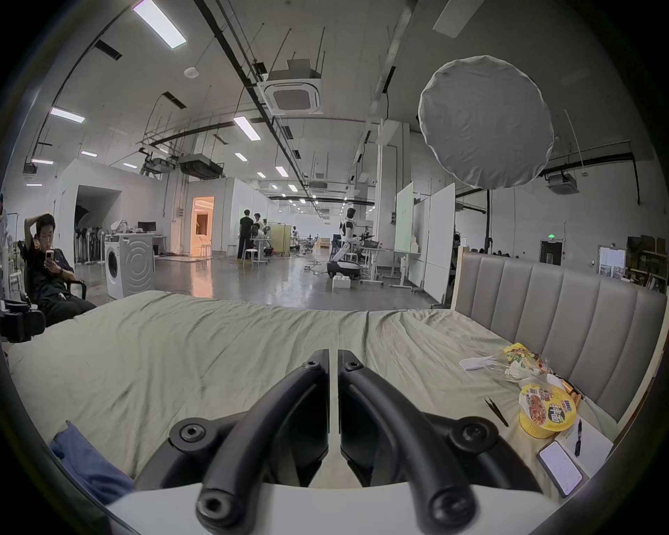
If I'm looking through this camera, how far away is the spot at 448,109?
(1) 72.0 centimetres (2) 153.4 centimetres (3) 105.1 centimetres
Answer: (1) 72.0 centimetres
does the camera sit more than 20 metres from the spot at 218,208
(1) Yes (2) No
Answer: (2) No
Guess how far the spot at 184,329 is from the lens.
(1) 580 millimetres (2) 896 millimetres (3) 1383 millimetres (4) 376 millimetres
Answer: (1) 580 millimetres
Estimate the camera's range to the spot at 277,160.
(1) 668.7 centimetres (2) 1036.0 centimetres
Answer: (1) 668.7 centimetres
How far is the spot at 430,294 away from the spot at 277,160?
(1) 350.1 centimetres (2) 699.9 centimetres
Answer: (2) 699.9 centimetres
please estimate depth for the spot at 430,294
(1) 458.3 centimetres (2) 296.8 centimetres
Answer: (2) 296.8 centimetres
